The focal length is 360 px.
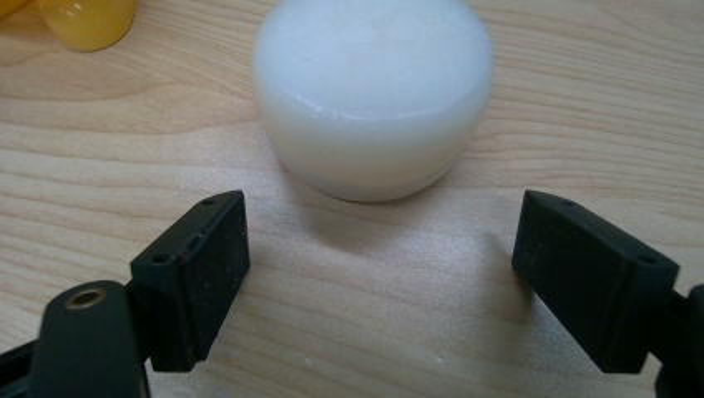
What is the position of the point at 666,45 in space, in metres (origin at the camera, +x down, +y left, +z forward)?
(-0.062, -0.127, 0.144)

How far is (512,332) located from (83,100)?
6.36 inches

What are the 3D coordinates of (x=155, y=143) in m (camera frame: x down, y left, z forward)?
(-0.019, 0.066, 0.122)

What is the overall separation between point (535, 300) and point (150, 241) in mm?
111

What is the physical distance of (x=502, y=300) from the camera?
0.323 ft

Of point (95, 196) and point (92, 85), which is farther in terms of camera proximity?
point (92, 85)

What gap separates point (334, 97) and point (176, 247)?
4.6cm

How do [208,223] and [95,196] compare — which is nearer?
[208,223]

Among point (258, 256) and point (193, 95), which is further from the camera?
point (193, 95)

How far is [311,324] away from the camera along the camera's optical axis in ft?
0.313

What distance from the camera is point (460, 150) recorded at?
0.097 metres

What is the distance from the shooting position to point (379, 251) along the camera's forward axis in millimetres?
105

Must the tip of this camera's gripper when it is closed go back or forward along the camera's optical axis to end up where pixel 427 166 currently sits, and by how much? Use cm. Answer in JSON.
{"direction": "back", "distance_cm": 2.2}

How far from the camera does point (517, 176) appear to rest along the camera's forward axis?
0.116 m

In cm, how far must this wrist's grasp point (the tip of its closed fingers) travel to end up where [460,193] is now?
2.8

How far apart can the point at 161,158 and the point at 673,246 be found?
0.530ft

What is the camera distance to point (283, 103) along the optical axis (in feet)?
0.280

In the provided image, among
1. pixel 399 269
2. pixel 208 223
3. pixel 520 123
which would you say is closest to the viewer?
pixel 208 223

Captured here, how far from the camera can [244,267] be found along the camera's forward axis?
0.324 feet

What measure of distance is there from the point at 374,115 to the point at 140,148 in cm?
8.6

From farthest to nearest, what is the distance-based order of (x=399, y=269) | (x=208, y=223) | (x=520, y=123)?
1. (x=520, y=123)
2. (x=399, y=269)
3. (x=208, y=223)

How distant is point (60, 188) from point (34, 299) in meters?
0.035

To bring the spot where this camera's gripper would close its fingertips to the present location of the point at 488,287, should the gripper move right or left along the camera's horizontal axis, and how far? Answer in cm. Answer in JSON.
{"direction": "right", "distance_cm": 3.0}

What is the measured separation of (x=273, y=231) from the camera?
0.107m

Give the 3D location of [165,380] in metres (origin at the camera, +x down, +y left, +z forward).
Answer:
(0.044, 0.045, 0.087)

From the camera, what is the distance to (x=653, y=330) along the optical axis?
62 mm

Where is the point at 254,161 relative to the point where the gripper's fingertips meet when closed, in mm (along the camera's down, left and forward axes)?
(-21, 40, 6)
